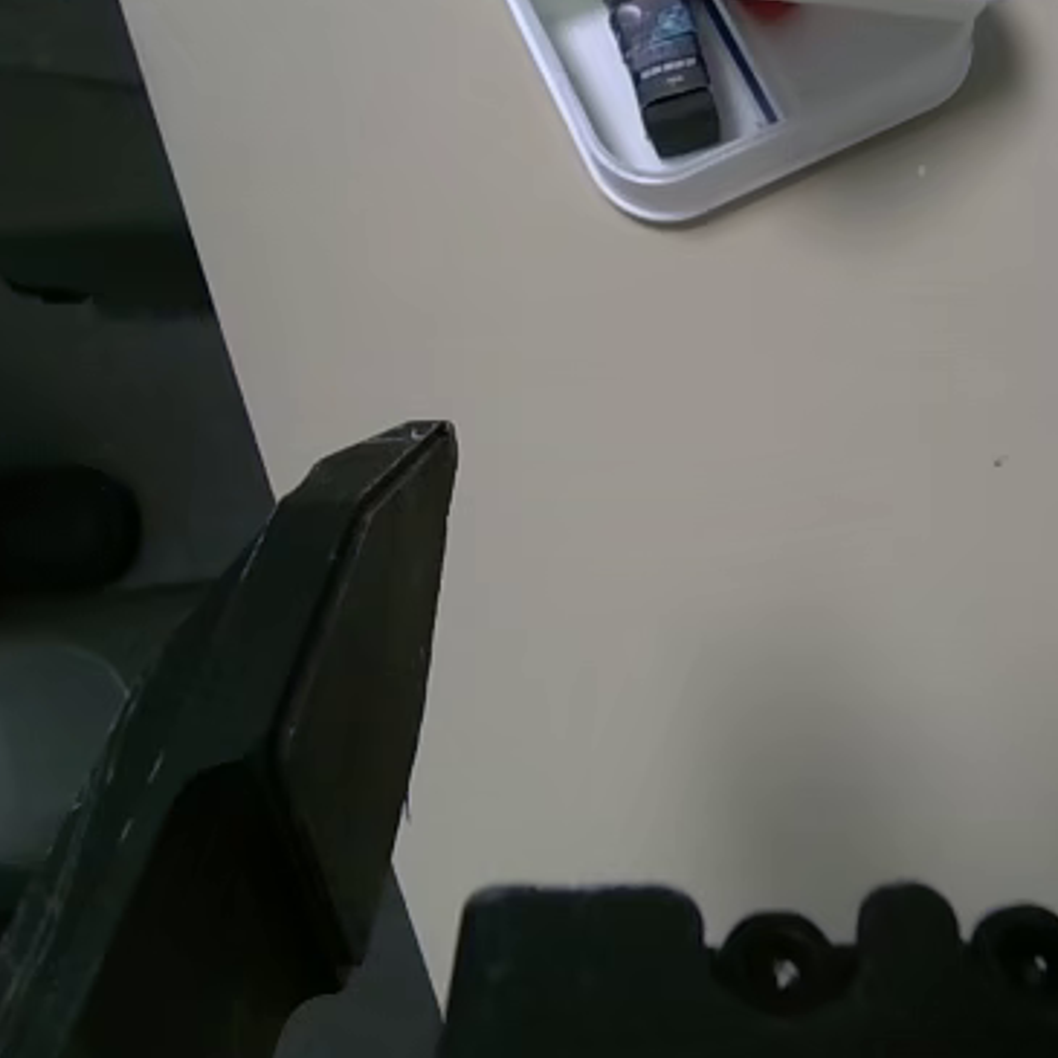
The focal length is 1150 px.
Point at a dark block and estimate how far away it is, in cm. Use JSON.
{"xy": [659, 18], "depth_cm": 24.2}
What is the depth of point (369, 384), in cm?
23.5
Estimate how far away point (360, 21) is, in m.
0.265
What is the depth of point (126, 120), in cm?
48.2
